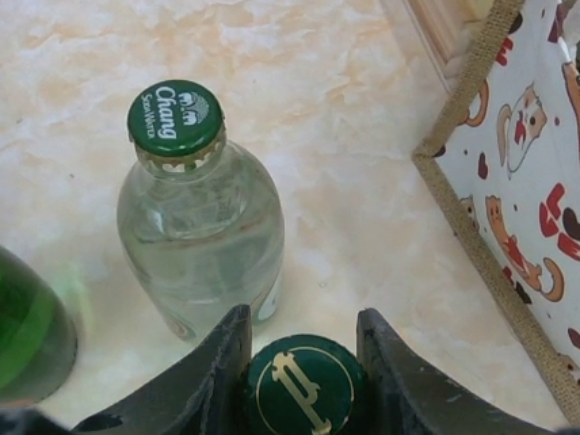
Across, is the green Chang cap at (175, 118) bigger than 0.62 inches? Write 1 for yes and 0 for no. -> 1
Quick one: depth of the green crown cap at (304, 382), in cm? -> 10.0 centimeters
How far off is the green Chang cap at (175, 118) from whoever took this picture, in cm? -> 14.9 centimeters
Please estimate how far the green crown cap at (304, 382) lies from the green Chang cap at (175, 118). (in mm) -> 87 millimeters
